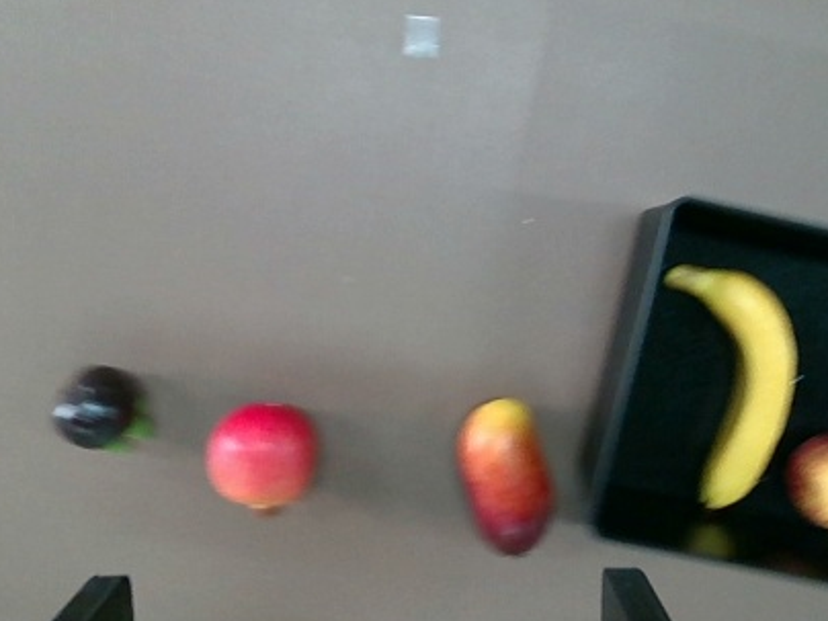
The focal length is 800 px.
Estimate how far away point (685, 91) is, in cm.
60.0
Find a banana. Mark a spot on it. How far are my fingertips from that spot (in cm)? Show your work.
Where the fingertips would meet: at (372, 589), depth ≈ 16.4 cm
Banana: at (747, 306), depth ≈ 58.6 cm
Ahead = object depth - fingertip depth = 58.6 - 16.4 = 42.2 cm
Right of the fingertips ≈ 25.0 cm
Down from the fingertips ≈ -5.0 cm
Distance = sqrt(ahead^2 + right^2 + down^2) = sqrt(42.2^2 + 25.0^2 + (-5.0)^2) = 49.3 cm
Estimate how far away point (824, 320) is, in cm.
62.2
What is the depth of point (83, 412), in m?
0.575
